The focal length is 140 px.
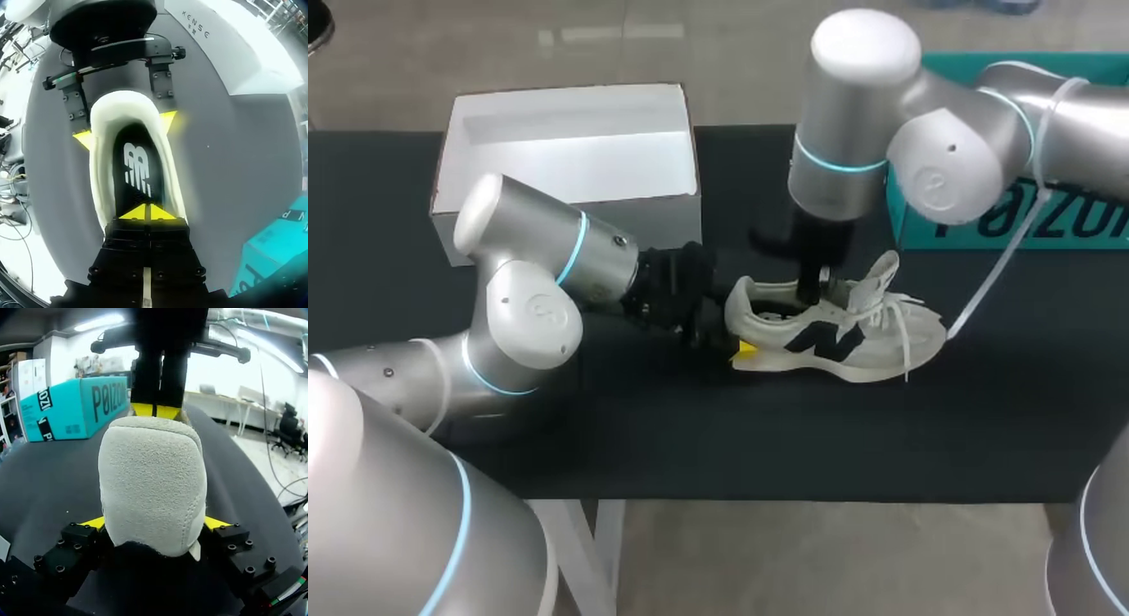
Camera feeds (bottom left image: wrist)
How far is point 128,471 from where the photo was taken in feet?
0.203

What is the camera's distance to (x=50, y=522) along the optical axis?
0.123 m

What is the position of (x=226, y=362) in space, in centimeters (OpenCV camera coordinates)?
(162.1, -228.8, 212.9)

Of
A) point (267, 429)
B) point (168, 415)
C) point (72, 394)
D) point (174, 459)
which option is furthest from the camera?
point (267, 429)

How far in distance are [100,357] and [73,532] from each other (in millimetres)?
3529

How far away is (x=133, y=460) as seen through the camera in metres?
0.061

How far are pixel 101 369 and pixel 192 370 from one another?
1935 millimetres

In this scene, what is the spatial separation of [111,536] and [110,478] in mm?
34

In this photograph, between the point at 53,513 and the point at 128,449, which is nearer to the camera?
the point at 128,449

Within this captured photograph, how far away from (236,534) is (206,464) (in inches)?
7.48

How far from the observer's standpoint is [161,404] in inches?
4.12

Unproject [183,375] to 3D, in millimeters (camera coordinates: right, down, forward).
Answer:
(25, -73, 95)

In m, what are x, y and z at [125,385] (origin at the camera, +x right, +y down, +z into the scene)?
(-0.132, -0.362, 0.557)

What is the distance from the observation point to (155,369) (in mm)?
93

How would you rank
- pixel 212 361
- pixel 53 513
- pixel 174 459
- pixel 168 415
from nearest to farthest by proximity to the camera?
pixel 174 459
pixel 168 415
pixel 53 513
pixel 212 361

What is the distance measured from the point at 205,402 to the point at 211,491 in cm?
309.3

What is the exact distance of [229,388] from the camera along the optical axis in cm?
246.5

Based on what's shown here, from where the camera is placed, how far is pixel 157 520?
2.43 inches

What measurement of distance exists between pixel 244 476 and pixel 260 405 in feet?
11.432

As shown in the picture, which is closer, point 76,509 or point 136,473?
point 136,473

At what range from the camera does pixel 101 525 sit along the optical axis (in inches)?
3.21

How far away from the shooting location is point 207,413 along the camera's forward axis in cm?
285.5

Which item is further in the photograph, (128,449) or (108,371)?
(108,371)
